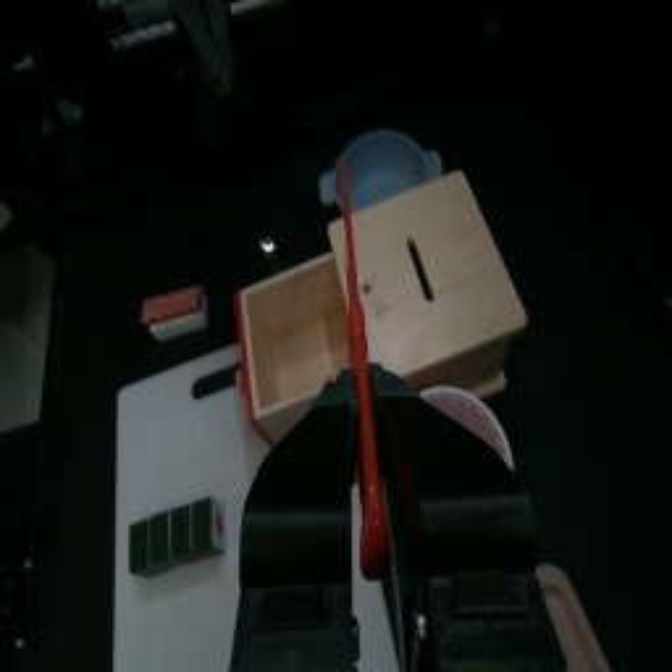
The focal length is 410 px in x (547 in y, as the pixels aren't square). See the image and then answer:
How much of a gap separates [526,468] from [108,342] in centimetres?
54.8

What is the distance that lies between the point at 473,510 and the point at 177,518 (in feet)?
1.351

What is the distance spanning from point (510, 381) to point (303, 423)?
42.7 cm

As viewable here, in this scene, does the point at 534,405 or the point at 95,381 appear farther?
the point at 95,381

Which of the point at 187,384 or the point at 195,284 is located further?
the point at 195,284

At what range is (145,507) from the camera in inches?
18.25

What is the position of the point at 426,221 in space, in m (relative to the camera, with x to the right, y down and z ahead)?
(0.096, -0.095, 0.450)

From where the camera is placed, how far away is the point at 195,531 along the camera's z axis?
16.12 inches

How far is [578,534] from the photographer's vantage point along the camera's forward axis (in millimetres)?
397

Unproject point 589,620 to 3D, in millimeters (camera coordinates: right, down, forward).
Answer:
(226, 192, 367)

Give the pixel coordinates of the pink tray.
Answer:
(468, 410)

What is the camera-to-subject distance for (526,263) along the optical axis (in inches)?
21.28

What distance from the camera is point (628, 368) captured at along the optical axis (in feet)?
1.510

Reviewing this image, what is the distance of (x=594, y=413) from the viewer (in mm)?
445

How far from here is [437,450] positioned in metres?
0.086

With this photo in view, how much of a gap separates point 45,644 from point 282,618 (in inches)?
19.52

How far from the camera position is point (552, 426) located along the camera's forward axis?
44.5cm

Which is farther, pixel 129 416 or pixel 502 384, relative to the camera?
pixel 129 416
